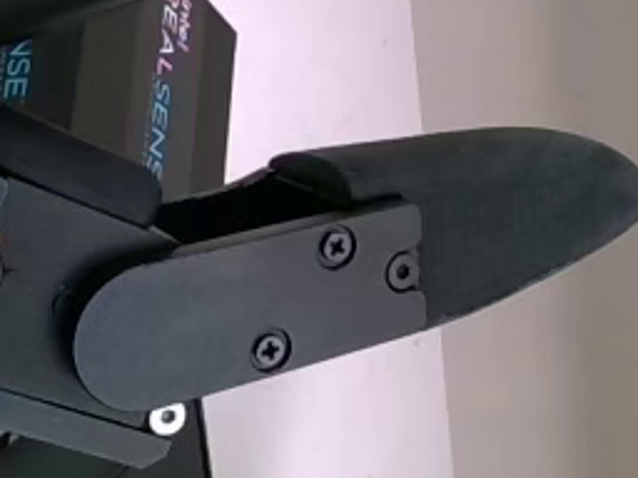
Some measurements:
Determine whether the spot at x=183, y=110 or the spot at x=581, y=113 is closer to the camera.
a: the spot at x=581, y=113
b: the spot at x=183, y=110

b

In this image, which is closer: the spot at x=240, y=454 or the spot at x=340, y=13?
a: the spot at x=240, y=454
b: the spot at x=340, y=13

a

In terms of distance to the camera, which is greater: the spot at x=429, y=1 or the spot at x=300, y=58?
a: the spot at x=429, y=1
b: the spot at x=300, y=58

a

